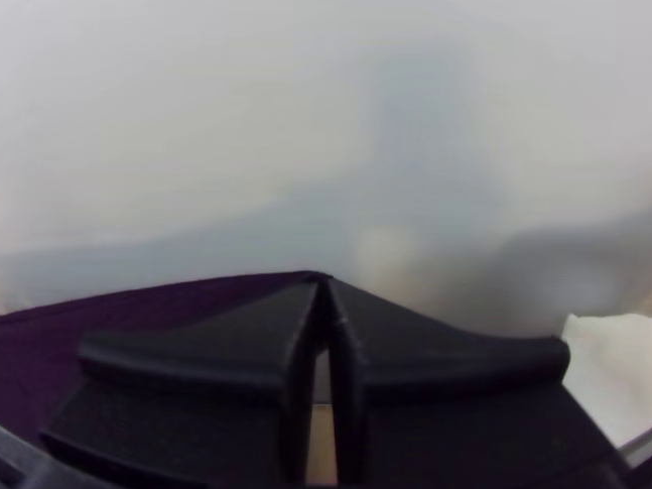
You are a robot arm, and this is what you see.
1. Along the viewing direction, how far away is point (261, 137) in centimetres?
22.7
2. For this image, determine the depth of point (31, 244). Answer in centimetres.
36.8
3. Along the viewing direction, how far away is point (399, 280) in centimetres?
32.5
